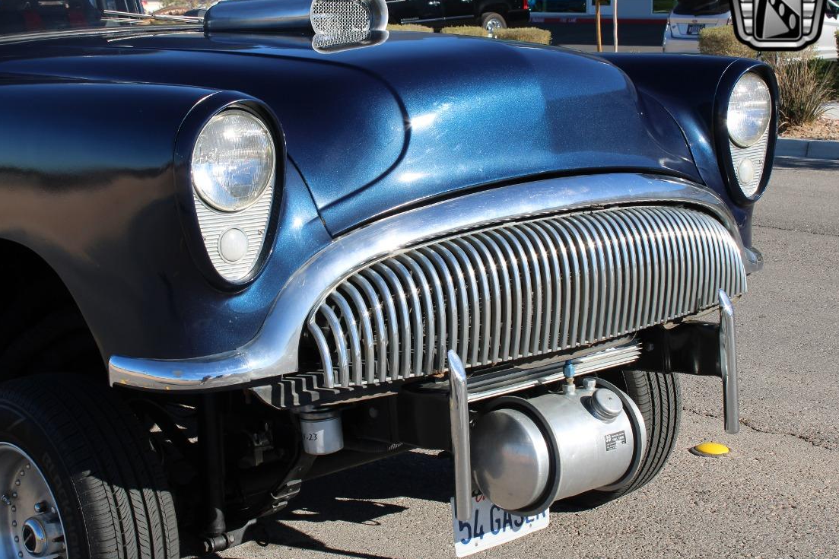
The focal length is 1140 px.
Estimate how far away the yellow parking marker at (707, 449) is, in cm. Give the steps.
Edges: (689, 449), (730, 450)
True size across the view ~ 14.2 cm
Size in pixels = sqrt((730 - 689)**2 + (450 - 449)**2) = 41 px
Distance = focal length * true size / size in pixels = 1140 * 14.2 / 41 = 394.8 cm
